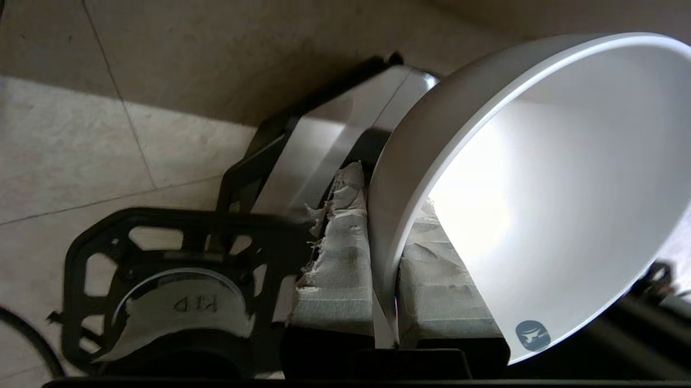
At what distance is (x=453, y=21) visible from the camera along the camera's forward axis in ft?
2.394

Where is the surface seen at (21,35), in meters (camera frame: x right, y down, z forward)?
(-0.479, -0.245, 0.517)

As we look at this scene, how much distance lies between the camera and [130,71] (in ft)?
1.903

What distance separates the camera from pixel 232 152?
2.277ft

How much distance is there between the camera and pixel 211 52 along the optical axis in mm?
607

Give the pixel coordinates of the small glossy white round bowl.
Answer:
(540, 178)

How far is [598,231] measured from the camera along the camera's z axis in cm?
14.2

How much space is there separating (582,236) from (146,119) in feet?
2.203

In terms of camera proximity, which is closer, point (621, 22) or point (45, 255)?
point (621, 22)

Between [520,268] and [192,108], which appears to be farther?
[192,108]

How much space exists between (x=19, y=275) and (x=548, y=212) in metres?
0.890

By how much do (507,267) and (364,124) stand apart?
0.359m

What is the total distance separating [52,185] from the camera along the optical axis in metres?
0.616

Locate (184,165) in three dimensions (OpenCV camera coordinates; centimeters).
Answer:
(-30.9, -6.7, 67.4)

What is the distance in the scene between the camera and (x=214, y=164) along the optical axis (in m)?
0.693

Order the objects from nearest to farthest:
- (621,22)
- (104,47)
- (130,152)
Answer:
(621,22) → (104,47) → (130,152)

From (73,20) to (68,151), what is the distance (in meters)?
0.213

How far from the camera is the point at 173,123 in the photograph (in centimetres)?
63.5
